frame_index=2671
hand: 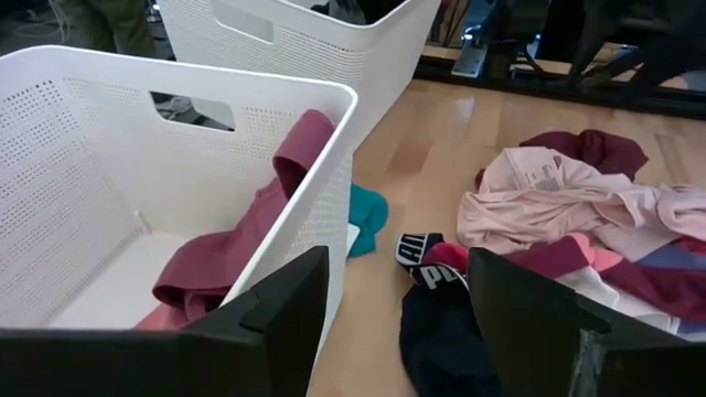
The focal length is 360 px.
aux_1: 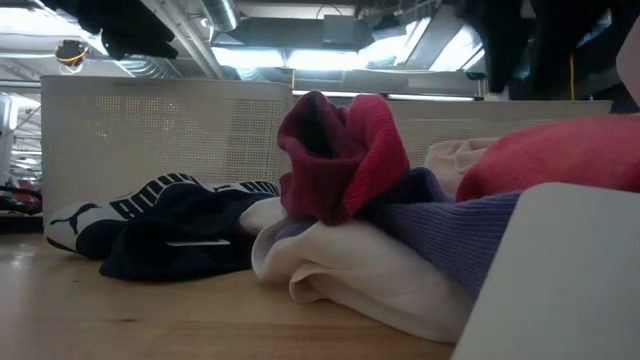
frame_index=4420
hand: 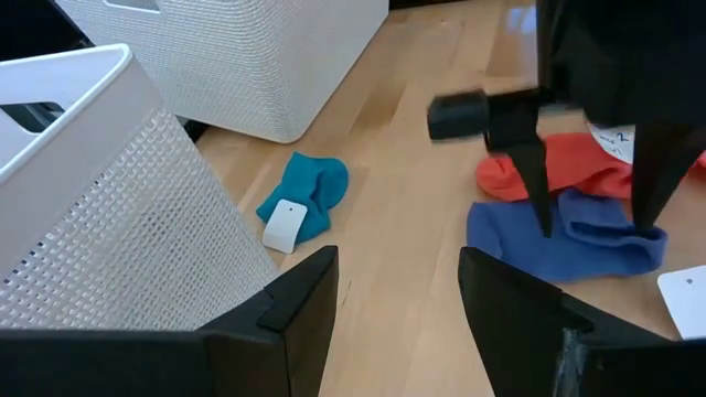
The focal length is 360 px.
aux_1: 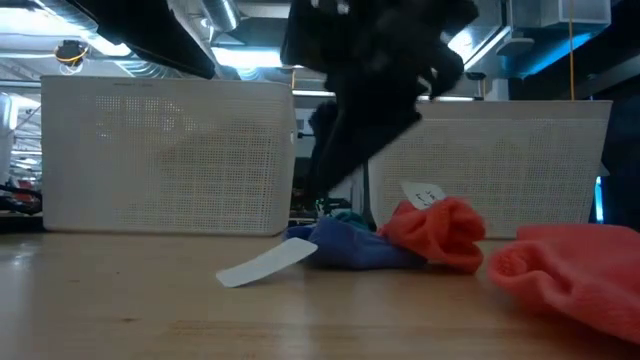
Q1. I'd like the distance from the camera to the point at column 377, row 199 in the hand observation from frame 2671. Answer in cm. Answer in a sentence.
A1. The z-distance from the camera to the point at column 377, row 199 in the hand observation from frame 2671 is 43.0 centimeters.

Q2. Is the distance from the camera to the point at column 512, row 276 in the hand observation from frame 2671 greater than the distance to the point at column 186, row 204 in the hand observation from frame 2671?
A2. no

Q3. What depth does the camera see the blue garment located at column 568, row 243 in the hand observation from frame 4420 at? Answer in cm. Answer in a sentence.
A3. Looking through the camera, the blue garment located at column 568, row 243 in the hand observation from frame 4420 is about 26.1 centimeters away.

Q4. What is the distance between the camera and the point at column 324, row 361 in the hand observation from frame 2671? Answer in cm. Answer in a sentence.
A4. Looking through the camera, the point at column 324, row 361 in the hand observation from frame 2671 is about 31.7 centimeters away.

